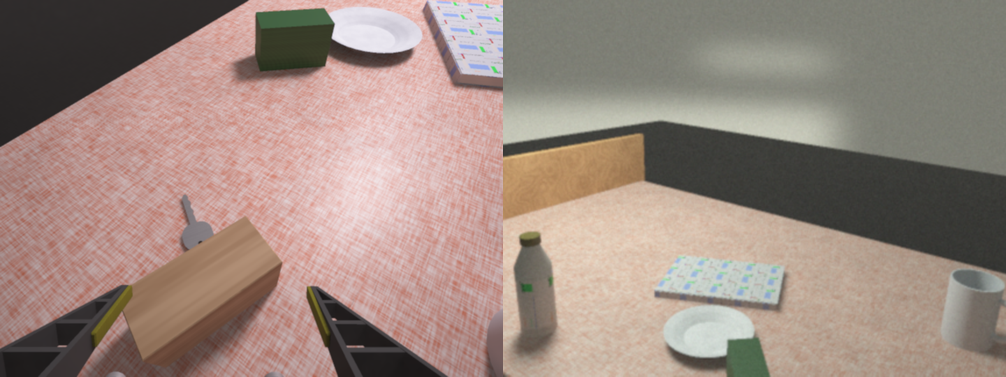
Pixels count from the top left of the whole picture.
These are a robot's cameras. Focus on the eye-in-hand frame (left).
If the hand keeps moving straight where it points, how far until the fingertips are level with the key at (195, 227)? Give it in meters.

0.112 meters forward.

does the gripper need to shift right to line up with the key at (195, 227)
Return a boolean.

false

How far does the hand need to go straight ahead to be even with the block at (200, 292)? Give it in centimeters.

3.3 centimeters from the fingertips.

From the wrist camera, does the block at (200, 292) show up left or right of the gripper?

Left, as far as I can tell.

